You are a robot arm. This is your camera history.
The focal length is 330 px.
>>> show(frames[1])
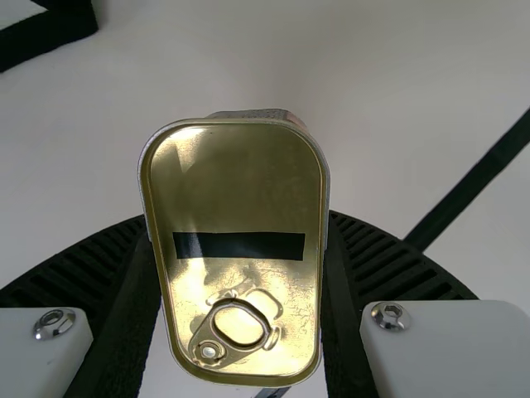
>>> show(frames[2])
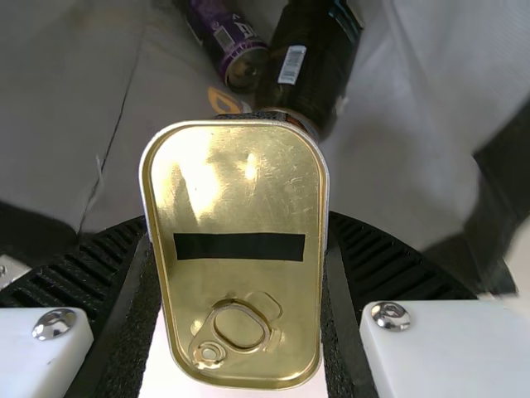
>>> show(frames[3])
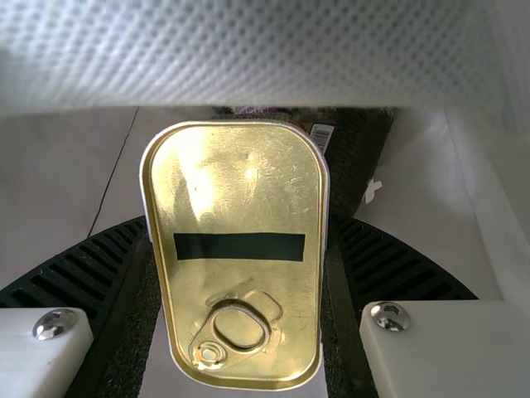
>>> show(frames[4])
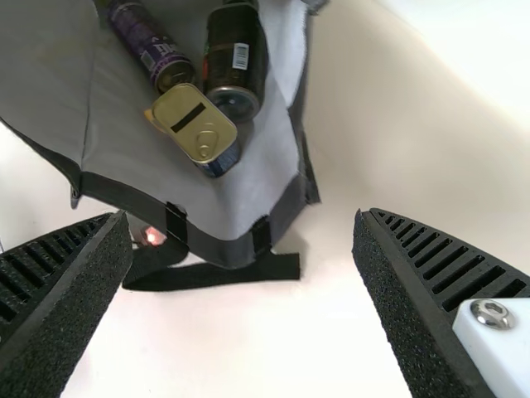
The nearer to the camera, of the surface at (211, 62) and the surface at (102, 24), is the surface at (211, 62).
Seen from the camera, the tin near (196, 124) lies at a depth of 338 millimeters.
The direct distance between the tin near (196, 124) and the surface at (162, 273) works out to 156 millimeters.
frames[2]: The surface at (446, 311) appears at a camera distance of 64 millimeters.
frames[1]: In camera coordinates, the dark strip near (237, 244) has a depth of 99 millimeters.
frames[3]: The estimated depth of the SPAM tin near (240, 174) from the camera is 94 millimeters.
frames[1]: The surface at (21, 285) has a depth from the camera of 76 millimeters.
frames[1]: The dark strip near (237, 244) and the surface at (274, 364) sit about 44 millimeters from each other.
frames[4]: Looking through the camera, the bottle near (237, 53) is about 347 millimeters away.
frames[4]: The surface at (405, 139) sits 350 millimeters from the camera.
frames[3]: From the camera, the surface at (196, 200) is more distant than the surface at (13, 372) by 42 millimeters.
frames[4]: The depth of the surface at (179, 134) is 336 millimeters.
